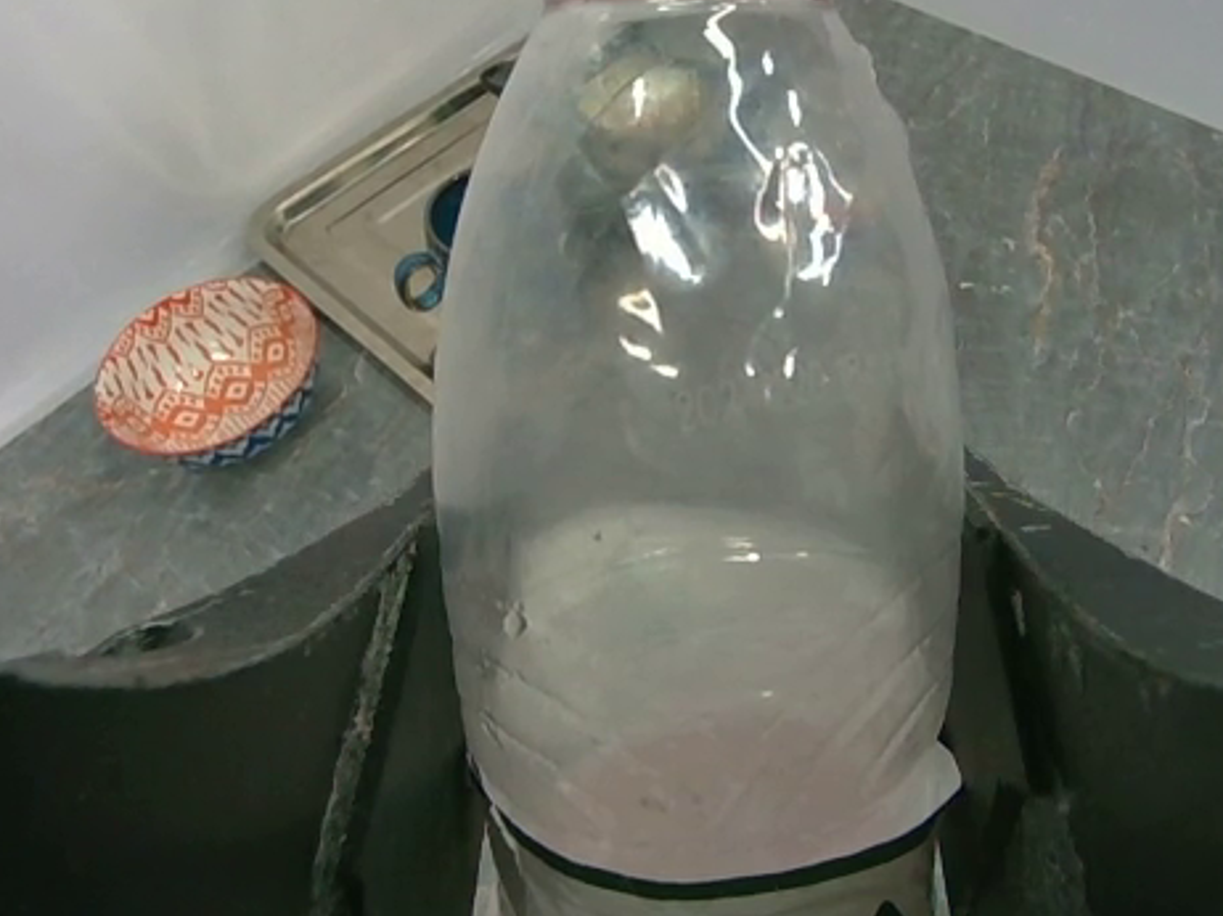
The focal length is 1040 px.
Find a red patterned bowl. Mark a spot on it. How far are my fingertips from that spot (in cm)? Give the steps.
Where the fingertips would meet: pixel (716, 441), depth ≈ 14.9 cm
Red patterned bowl: pixel (202, 385), depth ≈ 59.1 cm
Ahead = object depth − fingertip depth = 59.1 − 14.9 = 44.2 cm
Right of the fingertips ≈ -30.0 cm
Down from the fingertips ≈ 2.4 cm
Distance = √(ahead² + right² + down²) = √(44.2² + (-30.0)² + 2.4²) = 53.5 cm
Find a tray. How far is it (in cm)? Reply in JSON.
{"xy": [332, 234], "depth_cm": 68.5}
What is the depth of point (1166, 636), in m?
0.075
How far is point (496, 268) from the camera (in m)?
0.095
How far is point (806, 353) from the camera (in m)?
0.091
